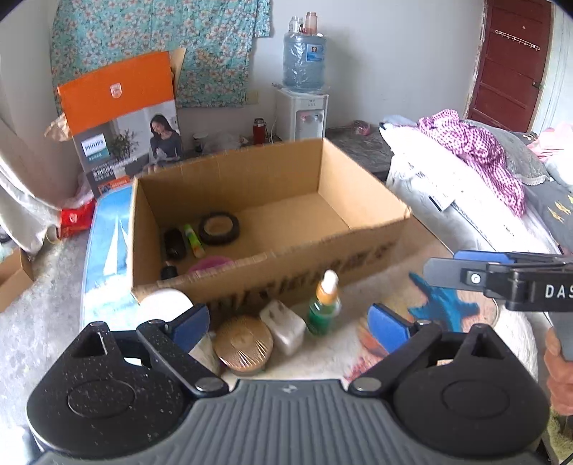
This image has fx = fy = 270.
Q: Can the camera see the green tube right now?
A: Yes
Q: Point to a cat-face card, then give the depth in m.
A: I can't find the cat-face card in this picture.
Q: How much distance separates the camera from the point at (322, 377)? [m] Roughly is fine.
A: Approximately 0.26 metres
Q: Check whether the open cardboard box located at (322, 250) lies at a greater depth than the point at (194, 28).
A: No
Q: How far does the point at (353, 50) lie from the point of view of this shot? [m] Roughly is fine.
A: Approximately 1.51 metres
